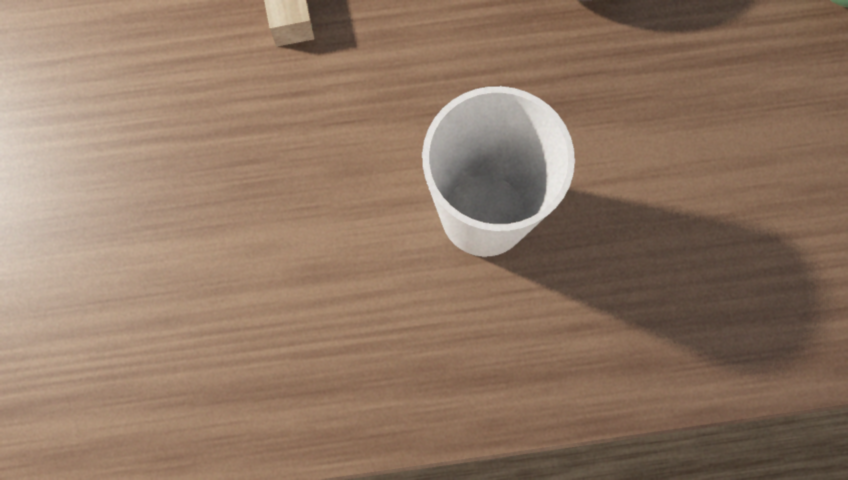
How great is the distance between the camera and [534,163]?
1.619 ft

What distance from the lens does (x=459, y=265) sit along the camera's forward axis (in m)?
0.532

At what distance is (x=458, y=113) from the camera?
45.7 cm

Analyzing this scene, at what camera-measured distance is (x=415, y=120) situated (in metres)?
0.553

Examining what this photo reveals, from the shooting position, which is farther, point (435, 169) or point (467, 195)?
point (467, 195)

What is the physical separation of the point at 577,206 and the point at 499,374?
0.355 feet

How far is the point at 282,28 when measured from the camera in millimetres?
544

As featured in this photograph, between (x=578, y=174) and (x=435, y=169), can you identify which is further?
(x=578, y=174)

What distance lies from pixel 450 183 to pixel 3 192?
261mm

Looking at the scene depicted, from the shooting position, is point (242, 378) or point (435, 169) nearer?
point (435, 169)

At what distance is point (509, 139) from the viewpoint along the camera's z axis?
49.2cm

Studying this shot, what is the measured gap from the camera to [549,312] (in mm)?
525

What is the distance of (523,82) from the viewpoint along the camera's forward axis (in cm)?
55.9

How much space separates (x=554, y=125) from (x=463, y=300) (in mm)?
126

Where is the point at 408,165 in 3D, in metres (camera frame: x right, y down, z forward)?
(-0.009, -0.044, 0.546)

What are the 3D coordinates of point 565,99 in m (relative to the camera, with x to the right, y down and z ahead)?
(0.085, -0.084, 0.556)

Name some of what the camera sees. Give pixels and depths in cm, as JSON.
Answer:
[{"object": "cup", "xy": [496, 167], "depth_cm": 52.8}]

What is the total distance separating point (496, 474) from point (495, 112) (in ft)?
2.380
